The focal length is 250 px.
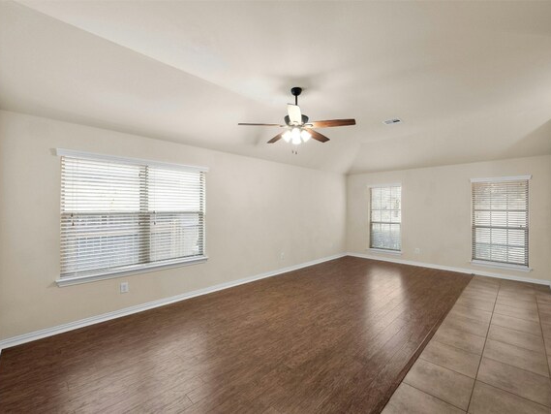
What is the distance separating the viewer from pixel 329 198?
22.6ft

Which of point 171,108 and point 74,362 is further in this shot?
point 171,108

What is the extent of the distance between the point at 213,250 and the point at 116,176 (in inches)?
73.5

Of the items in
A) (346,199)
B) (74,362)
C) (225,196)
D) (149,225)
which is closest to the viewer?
(74,362)

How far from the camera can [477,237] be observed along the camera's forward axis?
536 cm

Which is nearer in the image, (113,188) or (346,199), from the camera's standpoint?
(113,188)

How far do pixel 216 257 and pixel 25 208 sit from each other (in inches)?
99.2

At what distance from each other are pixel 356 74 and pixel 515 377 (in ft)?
10.5

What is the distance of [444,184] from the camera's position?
5.72 m

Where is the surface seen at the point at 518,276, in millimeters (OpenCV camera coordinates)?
(4864, 1393, 4825)

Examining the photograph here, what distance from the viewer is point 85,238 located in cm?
326

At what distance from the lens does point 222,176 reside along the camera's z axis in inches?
181

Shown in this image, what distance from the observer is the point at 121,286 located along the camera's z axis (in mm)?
3493

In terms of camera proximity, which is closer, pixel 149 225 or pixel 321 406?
pixel 321 406

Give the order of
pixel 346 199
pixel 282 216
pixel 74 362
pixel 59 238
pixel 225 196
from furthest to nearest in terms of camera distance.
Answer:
pixel 346 199 → pixel 282 216 → pixel 225 196 → pixel 59 238 → pixel 74 362

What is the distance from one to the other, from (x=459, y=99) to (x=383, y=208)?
3.82 meters

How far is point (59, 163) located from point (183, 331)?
2.47 m

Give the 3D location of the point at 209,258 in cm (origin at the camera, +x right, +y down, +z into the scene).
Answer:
(-113, 89, 442)

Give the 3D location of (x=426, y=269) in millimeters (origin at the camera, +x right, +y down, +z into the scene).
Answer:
(3563, 1456, 5761)

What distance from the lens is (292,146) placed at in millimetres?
5068

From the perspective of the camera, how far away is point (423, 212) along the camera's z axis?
6.02 metres

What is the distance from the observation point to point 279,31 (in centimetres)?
208

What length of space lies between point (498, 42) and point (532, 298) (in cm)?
402
